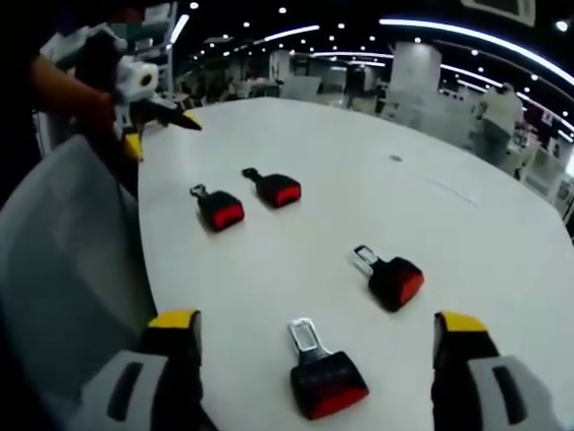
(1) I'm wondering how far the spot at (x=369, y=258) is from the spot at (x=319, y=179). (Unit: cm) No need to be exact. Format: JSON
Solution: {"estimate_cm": 22}
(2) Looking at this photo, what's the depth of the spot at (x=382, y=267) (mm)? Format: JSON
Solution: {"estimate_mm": 201}
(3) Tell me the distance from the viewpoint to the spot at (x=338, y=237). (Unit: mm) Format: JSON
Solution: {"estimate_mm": 276}
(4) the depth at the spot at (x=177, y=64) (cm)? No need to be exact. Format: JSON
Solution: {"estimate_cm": 399}
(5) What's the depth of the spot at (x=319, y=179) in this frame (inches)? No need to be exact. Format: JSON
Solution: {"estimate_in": 16}
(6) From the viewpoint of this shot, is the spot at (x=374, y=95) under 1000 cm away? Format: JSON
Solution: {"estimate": true}
